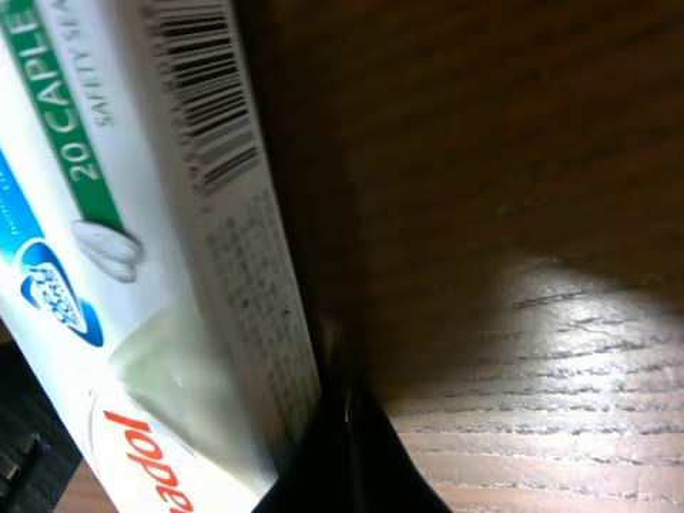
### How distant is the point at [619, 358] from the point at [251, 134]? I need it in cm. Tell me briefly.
Just about 6.6 cm.

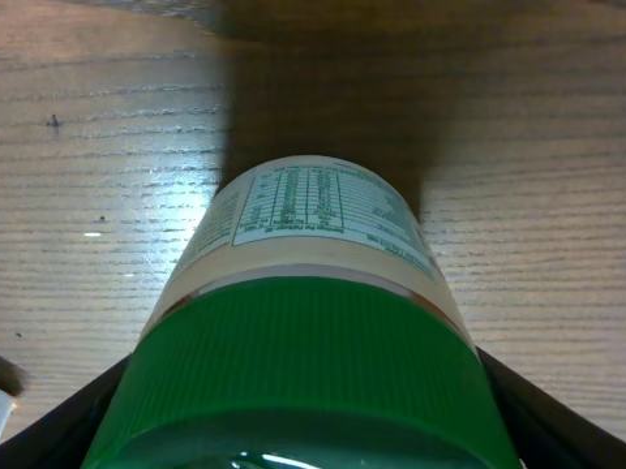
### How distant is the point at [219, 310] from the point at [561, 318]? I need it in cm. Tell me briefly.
Just about 12.8 cm.

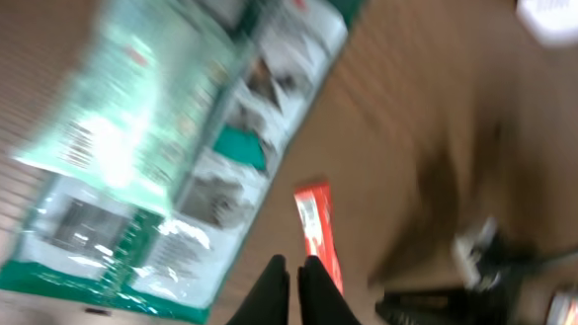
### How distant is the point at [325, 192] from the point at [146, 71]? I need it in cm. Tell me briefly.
Just about 17.2 cm.

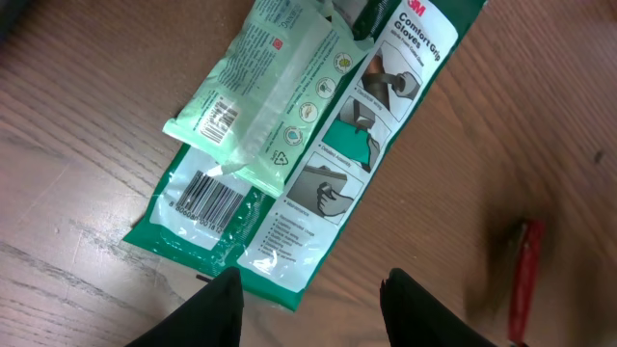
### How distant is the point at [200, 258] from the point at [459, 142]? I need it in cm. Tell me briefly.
Just about 23.8 cm.

